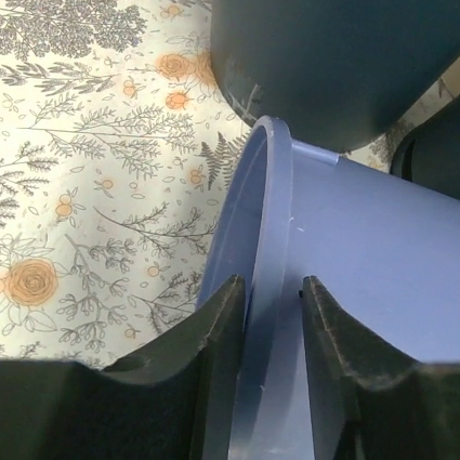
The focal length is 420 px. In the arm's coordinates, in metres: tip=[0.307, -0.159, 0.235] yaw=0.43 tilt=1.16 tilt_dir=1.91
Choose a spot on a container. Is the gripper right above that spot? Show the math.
Container: pixel (456, 283)
Where the gripper would land: (270, 287)
Gap right in the picture: about 0.075 m
Gap up in the picture: about 0.004 m
Picture right, in the arm's axes = (cos(yaw), sin(yaw)) = (cos(0.43), sin(0.43)) = (0.909, 0.417)
Picture up, in the arm's axes = (-sin(yaw), cos(yaw)) = (-0.417, 0.909)
Move = gap right * picture right + gap up * picture up = 0.075 * (0.909, 0.417) + 0.004 * (-0.417, 0.909) = (0.067, 0.035) m
Goal = tip + move = (0.307, -0.159) + (0.067, 0.035) = (0.374, -0.124) m
Length of the move = sqrt(0.067^2 + 0.035^2) = 0.076 m
Lined up (within 0.02 m)? 0.076 >= 0.02, so no
